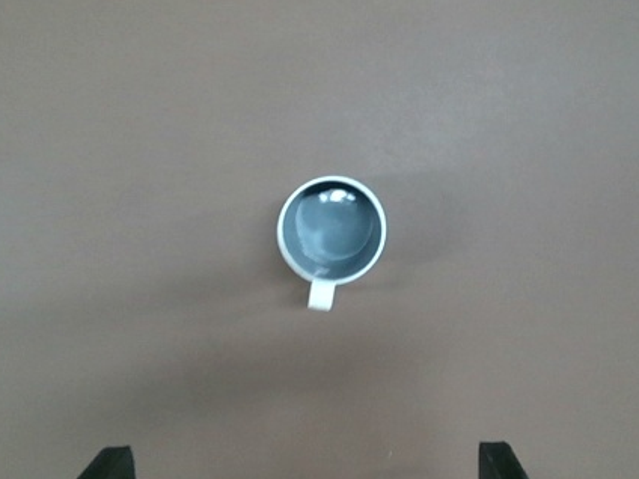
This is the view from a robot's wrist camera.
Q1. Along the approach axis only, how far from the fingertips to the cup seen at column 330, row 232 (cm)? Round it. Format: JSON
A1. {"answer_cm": 35}

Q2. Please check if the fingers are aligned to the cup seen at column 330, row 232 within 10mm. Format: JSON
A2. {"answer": false}

